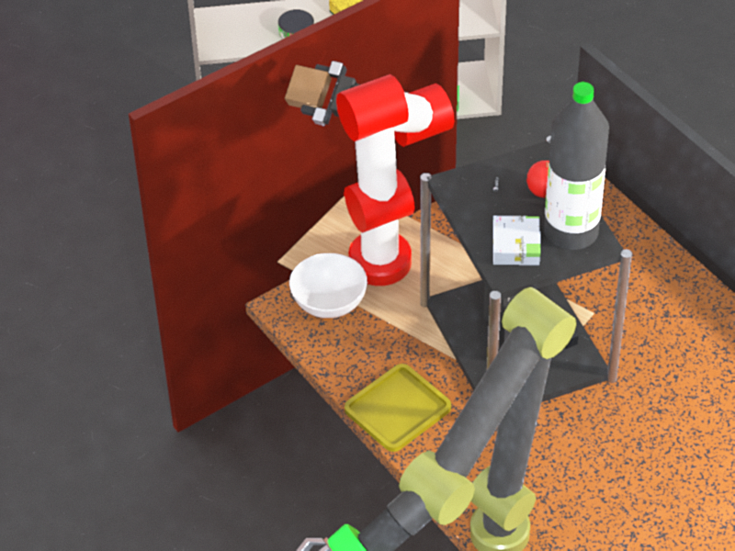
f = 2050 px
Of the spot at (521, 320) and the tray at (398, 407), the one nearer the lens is the spot at (521, 320).
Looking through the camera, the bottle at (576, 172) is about 3.15 m away.
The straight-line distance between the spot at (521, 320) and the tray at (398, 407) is 0.58 m.
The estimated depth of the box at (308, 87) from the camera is 3.70 m.
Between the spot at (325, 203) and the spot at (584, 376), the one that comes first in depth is the spot at (584, 376).
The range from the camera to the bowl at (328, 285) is 3.66 m.
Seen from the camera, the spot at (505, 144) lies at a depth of 4.91 m.
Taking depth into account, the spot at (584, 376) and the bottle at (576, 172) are 0.48 m apart.
